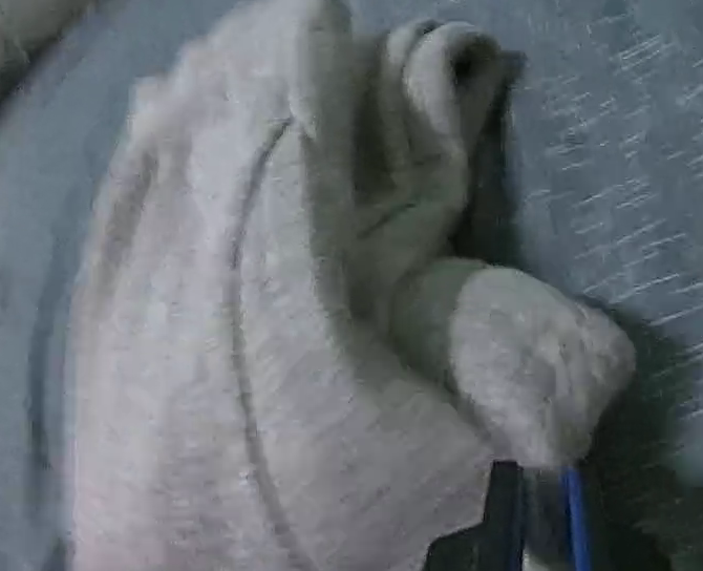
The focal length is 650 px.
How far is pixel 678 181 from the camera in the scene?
6.27 inches

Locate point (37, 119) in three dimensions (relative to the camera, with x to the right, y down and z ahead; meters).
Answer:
(-0.477, -0.238, 0.856)

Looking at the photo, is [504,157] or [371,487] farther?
[504,157]

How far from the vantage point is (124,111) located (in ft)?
1.785

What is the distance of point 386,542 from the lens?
0.414 feet

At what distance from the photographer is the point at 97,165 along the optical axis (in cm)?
52.8

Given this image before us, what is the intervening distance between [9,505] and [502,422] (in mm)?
441

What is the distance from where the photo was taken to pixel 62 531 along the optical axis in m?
0.343

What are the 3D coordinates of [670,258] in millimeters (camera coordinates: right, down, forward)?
(81, -7, 152)

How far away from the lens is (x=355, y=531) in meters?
0.127

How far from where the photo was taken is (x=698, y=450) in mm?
126

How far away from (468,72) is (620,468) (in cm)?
14.9

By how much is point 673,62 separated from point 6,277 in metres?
0.650

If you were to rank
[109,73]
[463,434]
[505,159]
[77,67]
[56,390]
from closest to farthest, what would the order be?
[463,434] < [505,159] < [56,390] < [109,73] < [77,67]

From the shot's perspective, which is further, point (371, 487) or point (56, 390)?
point (56, 390)

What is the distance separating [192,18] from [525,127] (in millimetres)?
427

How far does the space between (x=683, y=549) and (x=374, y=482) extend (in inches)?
2.72

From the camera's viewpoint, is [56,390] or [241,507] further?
[56,390]

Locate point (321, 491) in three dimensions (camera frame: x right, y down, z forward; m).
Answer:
(-0.007, 0.041, 0.128)

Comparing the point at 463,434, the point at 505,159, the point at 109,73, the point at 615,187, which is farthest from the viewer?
the point at 109,73

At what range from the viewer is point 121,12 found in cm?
77.3

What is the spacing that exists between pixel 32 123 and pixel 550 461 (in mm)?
964

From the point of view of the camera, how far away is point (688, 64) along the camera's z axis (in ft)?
0.563
